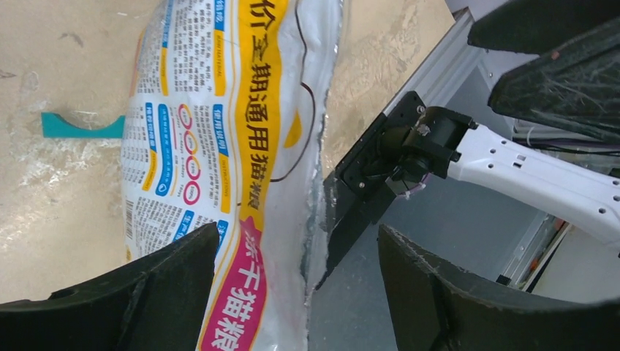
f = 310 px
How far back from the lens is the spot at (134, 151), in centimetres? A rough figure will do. 26 centimetres.
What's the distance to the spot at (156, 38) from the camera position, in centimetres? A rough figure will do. 23 centimetres.
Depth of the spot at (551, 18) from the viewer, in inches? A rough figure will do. 6 inches.
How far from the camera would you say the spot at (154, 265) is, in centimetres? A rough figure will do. 9 centimetres.
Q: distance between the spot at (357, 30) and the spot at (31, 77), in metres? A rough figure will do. 0.41 metres.
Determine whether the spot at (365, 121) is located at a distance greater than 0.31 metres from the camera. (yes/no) Yes.
